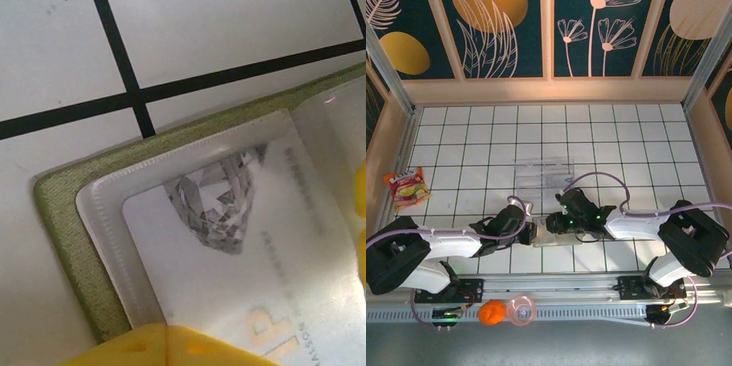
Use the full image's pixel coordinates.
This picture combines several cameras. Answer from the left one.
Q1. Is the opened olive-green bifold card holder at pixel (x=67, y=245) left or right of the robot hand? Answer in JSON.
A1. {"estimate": "left"}

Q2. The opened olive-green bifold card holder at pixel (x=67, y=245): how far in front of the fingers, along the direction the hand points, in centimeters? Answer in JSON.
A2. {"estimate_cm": 1}

